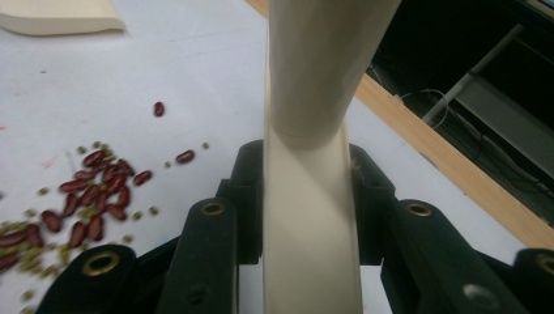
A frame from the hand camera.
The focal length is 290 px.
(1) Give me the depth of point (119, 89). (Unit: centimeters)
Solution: It's about 24.4 cm away.
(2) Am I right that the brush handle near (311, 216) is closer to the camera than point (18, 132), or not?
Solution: Yes
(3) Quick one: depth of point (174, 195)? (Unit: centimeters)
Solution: 20.0 cm.
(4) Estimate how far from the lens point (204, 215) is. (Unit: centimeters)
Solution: The depth is 7.0 cm.
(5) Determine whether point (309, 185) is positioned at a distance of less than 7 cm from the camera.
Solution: No
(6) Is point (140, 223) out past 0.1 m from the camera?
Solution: Yes
